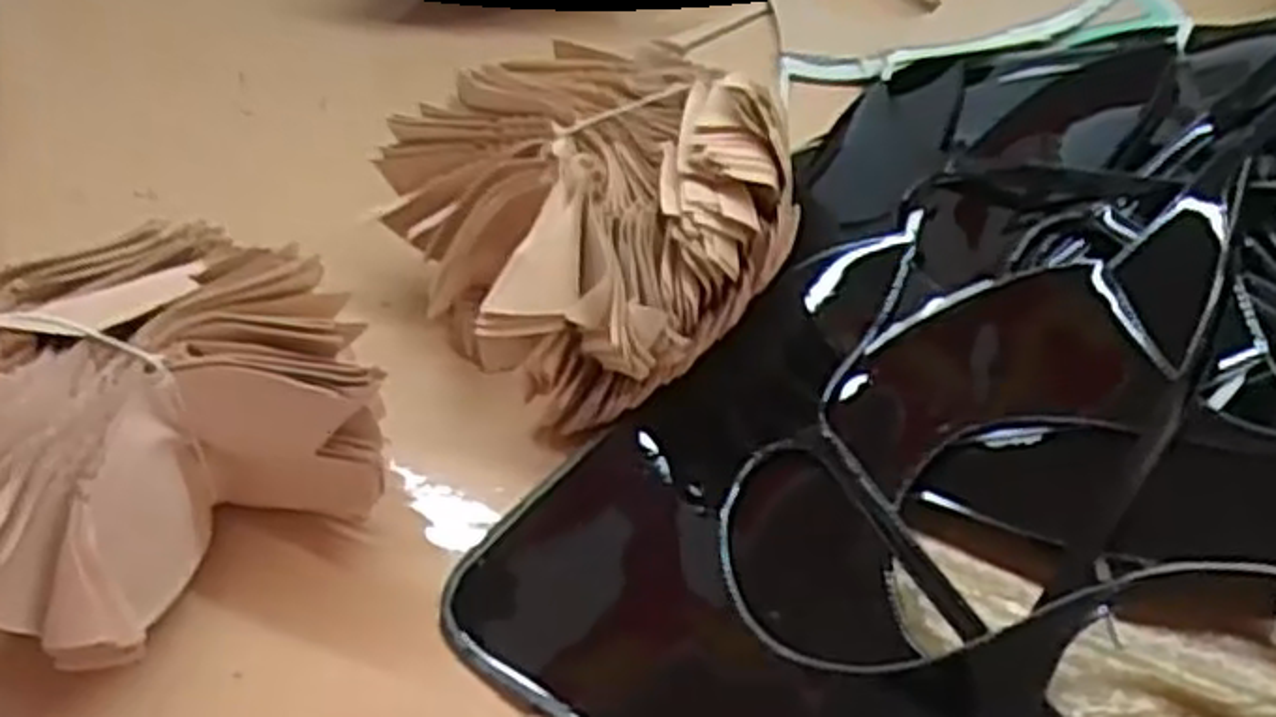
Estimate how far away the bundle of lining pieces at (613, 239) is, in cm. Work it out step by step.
Edge pixels: (428, 314), (769, 94)
Actual size ≈ 15.3 cm
Size in pixels = √((769 − 428)² + (314 − 94)²) = 406 px
Focal length ≈ 1220 px
Distance from the camera = focal length × actual size / size in pixels = 1220 × 15.3 / 406 = 46.0 cm
